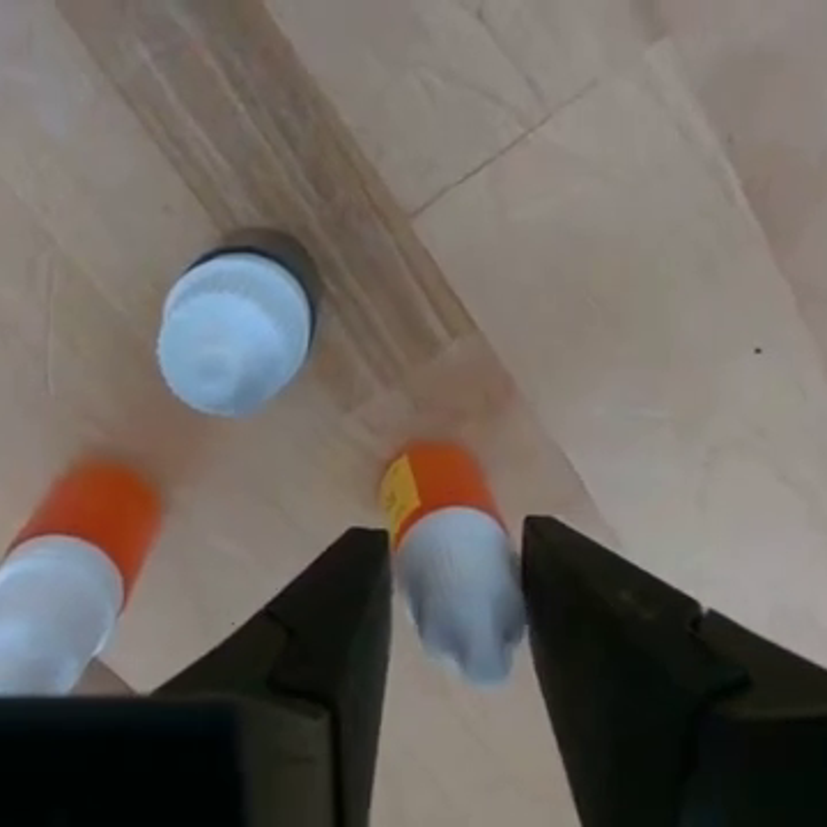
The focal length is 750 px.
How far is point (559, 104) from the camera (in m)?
0.111
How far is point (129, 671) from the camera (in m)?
0.140
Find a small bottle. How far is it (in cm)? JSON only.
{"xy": [63, 582], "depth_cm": 9.7}
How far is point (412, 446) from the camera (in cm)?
12.9
